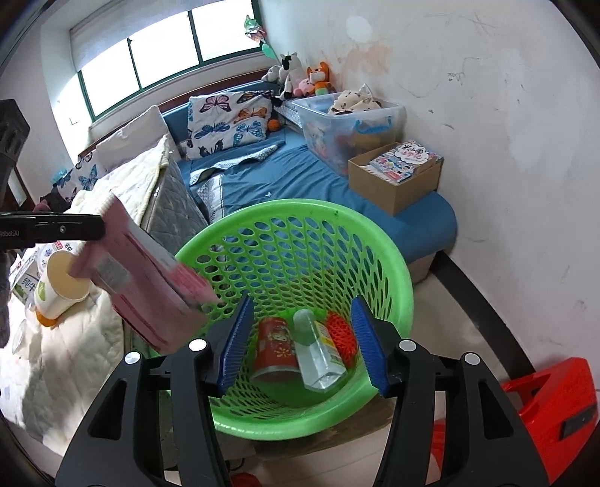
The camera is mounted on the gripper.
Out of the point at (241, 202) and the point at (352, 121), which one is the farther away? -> the point at (241, 202)
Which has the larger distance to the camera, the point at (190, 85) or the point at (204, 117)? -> the point at (190, 85)
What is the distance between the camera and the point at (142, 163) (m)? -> approx. 0.460 metres
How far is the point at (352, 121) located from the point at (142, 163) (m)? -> approx. 0.633 metres
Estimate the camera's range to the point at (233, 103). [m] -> approx. 1.288 metres
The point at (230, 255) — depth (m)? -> approx. 0.309 metres
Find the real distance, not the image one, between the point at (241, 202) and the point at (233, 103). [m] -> approx. 0.936 metres
